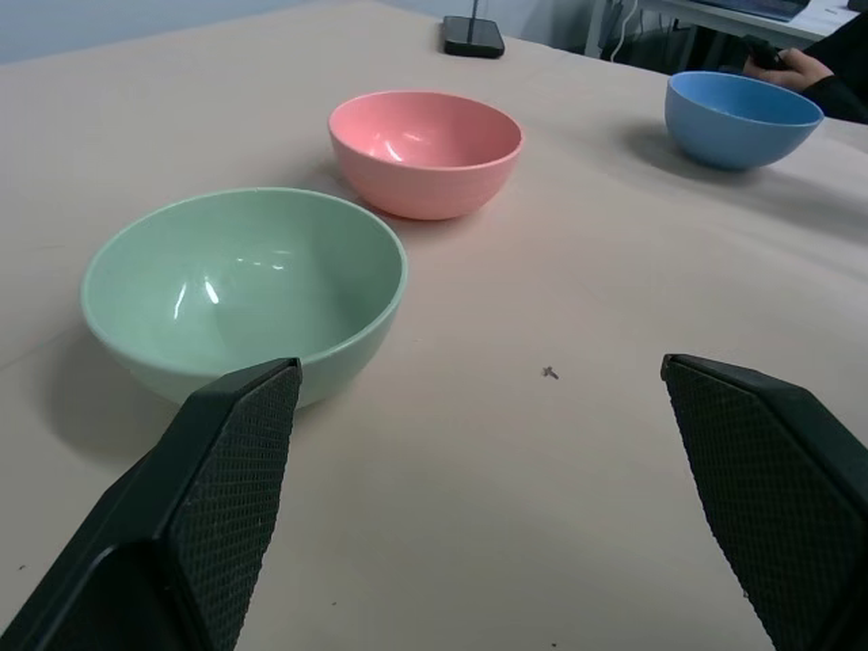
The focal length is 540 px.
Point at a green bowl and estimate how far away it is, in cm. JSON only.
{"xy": [244, 292], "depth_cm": 27.0}
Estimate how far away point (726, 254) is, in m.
0.362
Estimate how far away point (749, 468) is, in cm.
7.6
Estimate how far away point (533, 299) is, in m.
0.306
